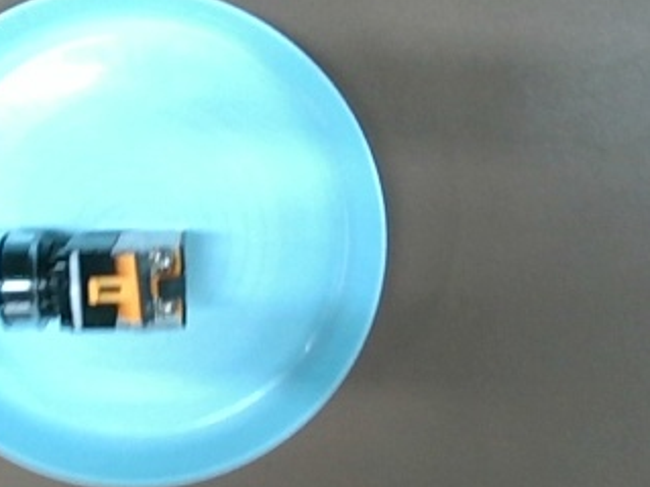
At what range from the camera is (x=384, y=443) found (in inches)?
13.03

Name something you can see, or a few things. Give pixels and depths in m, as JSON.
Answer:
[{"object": "plate", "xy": [139, 78], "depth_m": 0.277}, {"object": "switch", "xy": [96, 284], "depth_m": 0.262}]

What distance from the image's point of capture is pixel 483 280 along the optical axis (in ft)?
1.059

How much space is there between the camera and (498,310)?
32.6 centimetres

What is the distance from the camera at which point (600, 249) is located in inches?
12.90

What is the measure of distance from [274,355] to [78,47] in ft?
0.446

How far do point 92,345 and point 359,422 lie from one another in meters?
0.113

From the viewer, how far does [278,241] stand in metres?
0.299

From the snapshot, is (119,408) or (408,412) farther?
(408,412)

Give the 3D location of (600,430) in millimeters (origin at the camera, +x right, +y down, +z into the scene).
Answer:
(113, 78, 345)

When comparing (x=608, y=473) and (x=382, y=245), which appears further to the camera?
(x=608, y=473)

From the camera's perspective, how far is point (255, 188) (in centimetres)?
29.3

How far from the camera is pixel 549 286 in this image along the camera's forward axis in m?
0.328

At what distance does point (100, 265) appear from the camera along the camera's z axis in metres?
0.262

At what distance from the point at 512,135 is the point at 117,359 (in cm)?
17.3

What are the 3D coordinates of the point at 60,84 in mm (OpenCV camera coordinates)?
(-94, -57, 273)

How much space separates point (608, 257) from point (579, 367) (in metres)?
0.046

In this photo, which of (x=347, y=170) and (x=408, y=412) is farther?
(x=408, y=412)
